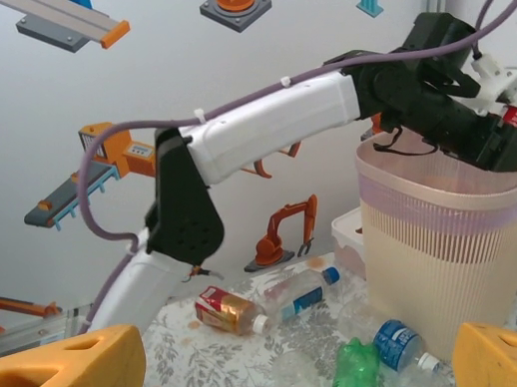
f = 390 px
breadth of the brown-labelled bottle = 6.3 cm
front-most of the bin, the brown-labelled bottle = The bin
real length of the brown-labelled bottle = 10.5 cm
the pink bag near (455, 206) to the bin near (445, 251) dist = 6.9 cm
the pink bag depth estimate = 45.1 cm
